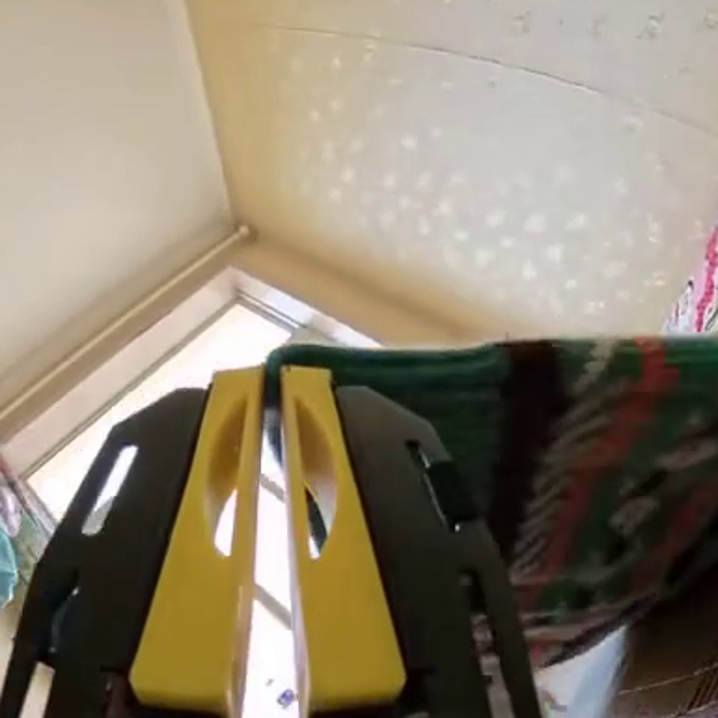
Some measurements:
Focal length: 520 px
measured depth of the surface at x=472, y=241 (feet) ... 7.3
measured depth of the surface at x=345, y=306 (feet) ... 9.4
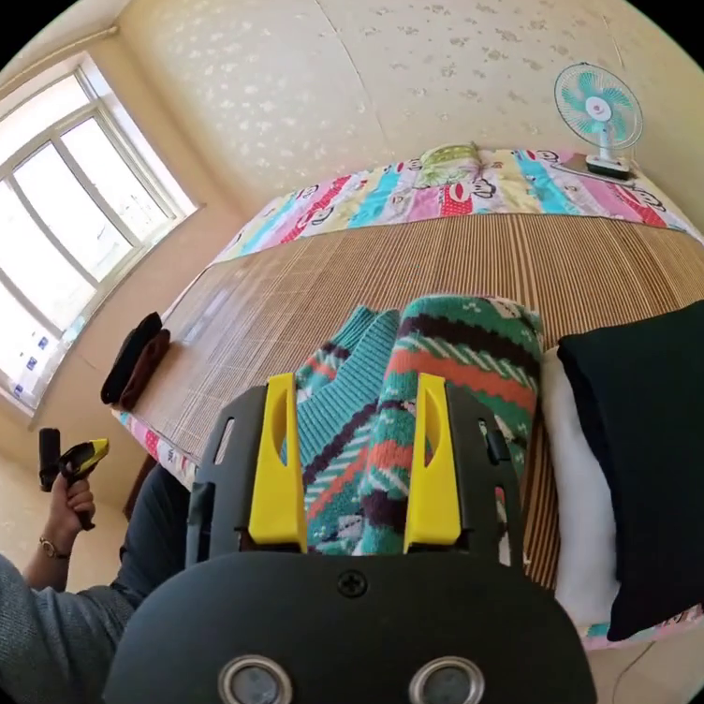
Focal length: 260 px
measured depth of the surface at x=215, y=176 (feet) ... 5.4
measured depth of the surface at x=542, y=282 (feet) ... 1.4
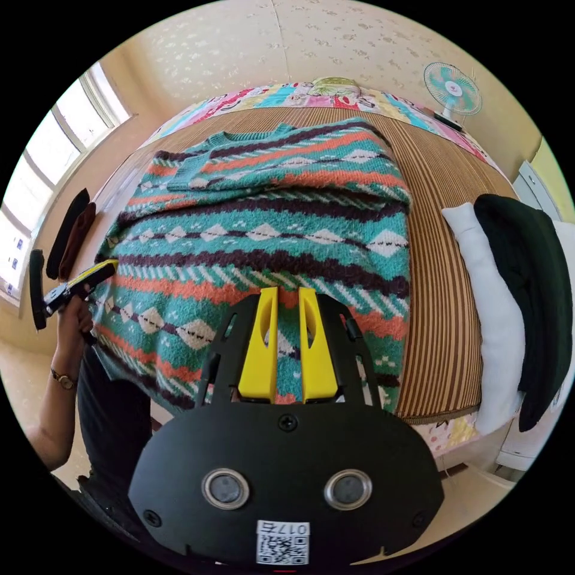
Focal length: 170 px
measured depth of the surface at x=382, y=163 (feet) ... 0.5
measured depth of the surface at x=393, y=326 (feet) ... 0.4
